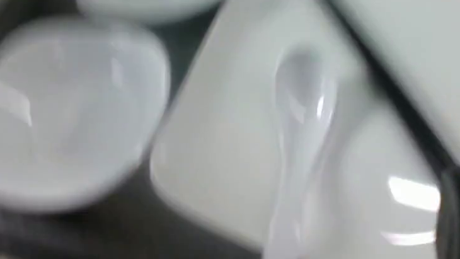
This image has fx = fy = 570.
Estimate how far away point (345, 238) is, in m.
0.293
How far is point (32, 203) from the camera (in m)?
0.328
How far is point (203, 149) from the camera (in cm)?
33.3
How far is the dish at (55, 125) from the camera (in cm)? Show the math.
Real span: about 12.7 cm
Edges: (15, 210), (100, 24)
Span in pixels = sqrt((100 - 15)^2 + (210 - 24)^2) = 205 px
Distance from the camera = focal length * real span / span in pixels = 570 * 12.7 / 205 = 35.3 cm
